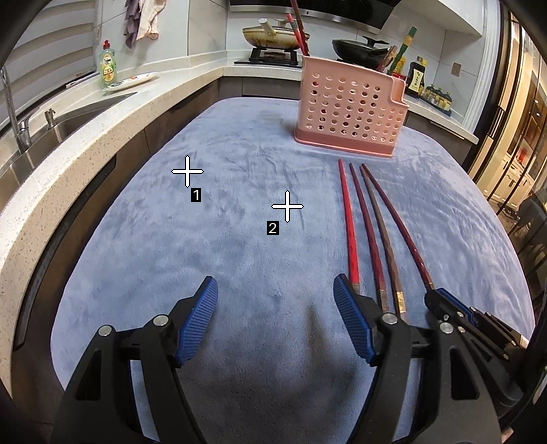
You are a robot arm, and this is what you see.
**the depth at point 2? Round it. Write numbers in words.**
Twenty-two centimetres

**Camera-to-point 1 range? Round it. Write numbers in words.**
Twenty-five centimetres

